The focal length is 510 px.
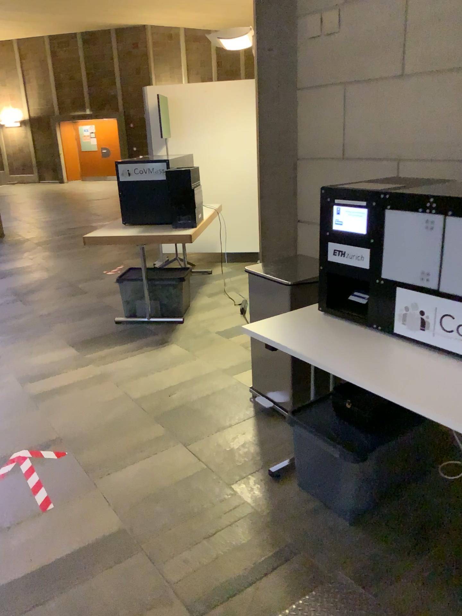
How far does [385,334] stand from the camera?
1879 mm

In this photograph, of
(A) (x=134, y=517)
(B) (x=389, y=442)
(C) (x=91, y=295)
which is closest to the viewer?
(B) (x=389, y=442)

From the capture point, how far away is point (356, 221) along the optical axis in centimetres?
188

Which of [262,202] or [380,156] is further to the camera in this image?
[262,202]

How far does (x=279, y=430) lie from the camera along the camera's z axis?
8.54 ft

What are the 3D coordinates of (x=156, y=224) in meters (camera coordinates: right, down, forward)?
(-0.58, -0.61, 4.05)

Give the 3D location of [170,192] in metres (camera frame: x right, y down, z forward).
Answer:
(-0.47, -0.87, 4.07)

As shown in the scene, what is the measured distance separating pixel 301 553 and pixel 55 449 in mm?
1298

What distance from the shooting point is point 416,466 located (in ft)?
7.17

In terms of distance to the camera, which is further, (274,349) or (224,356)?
(224,356)

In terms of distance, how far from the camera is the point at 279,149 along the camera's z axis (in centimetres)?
321

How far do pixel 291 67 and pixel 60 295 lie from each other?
118 inches

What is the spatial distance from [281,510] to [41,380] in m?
1.86

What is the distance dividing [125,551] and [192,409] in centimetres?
102

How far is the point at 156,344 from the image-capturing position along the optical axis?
3717mm

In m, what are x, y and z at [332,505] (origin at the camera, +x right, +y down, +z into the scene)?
(0.40, 0.80, 2.01)

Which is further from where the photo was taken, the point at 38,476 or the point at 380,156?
the point at 380,156

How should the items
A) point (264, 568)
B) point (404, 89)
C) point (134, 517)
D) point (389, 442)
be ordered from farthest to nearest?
1. point (404, 89)
2. point (134, 517)
3. point (389, 442)
4. point (264, 568)

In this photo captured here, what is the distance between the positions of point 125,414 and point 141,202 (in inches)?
78.7

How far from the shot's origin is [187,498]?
2.13 m

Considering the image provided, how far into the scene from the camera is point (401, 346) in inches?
69.7

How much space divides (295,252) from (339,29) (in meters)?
1.33

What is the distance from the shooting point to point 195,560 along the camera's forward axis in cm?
182
